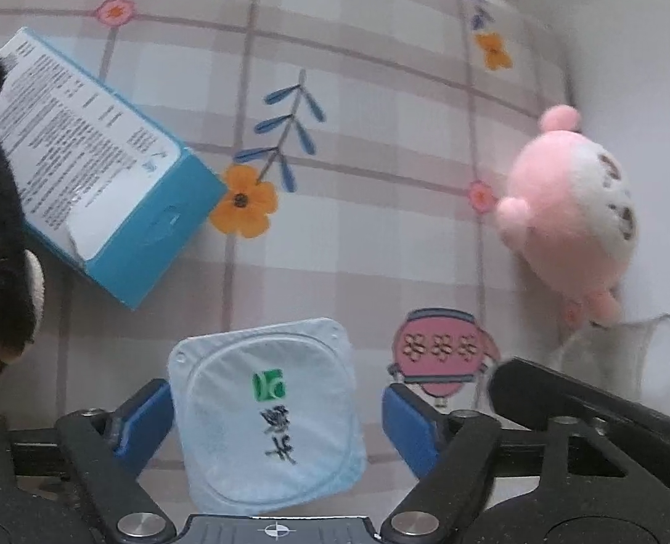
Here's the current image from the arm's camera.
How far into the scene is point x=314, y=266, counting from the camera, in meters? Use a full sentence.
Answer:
Point x=314, y=266 is at a depth of 0.215 meters.
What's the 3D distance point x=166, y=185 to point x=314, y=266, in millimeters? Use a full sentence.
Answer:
As the crow flies, point x=166, y=185 to point x=314, y=266 is 77 millimeters.
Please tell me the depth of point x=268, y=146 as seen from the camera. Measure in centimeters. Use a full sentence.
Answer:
Measured from the camera, point x=268, y=146 is 21.4 centimeters away.
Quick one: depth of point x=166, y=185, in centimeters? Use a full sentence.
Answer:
Point x=166, y=185 lies at roughly 17.2 centimeters from the camera.
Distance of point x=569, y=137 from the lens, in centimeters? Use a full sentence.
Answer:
The distance from the camera to point x=569, y=137 is 22.8 centimeters.
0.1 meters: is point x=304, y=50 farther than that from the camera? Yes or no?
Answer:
yes
